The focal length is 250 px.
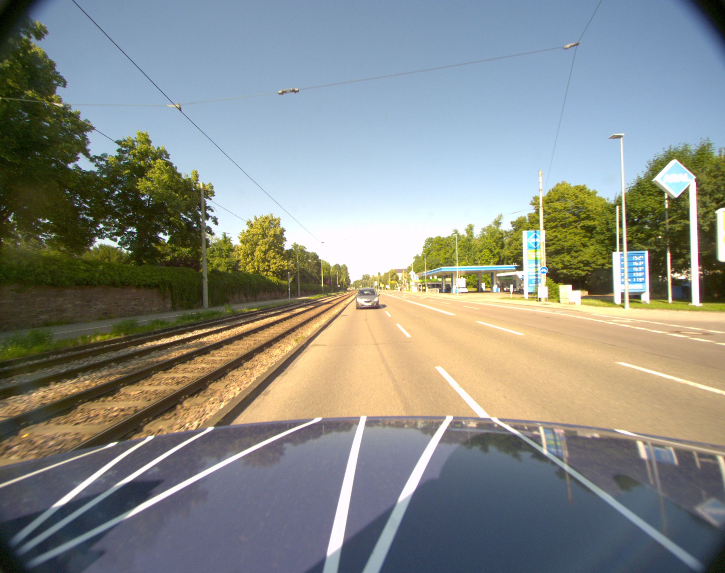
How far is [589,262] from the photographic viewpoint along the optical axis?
3198 centimetres

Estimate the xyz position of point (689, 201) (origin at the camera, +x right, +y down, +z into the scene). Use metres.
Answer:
(18.04, -4.88, 14.09)

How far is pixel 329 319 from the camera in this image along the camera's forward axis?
43.9 ft

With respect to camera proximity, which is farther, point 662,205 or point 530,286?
point 530,286

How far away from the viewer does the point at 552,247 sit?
34.4 m

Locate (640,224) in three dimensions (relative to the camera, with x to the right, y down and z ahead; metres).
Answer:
(20.36, -4.74, 18.72)

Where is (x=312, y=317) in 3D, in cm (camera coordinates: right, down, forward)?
(-326, 177, 1624)

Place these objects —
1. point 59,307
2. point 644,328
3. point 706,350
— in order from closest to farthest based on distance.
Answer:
1. point 706,350
2. point 644,328
3. point 59,307

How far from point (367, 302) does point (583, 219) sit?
1350 inches

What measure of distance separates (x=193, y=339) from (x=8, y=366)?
4.26 m

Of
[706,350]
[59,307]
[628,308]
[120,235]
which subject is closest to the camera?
[706,350]

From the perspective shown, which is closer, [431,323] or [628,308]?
[431,323]

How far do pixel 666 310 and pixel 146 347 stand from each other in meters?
24.0

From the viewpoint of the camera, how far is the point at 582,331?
366 inches

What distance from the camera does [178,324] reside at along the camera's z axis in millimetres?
11628

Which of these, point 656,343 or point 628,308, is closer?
point 656,343

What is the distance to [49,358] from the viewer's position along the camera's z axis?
6573 millimetres

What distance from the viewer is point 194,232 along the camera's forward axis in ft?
74.2

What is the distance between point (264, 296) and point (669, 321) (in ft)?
119

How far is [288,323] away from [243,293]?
1780cm

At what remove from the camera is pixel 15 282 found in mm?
9874

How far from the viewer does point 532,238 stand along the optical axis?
25.2 m

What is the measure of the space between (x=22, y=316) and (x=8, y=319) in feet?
1.40
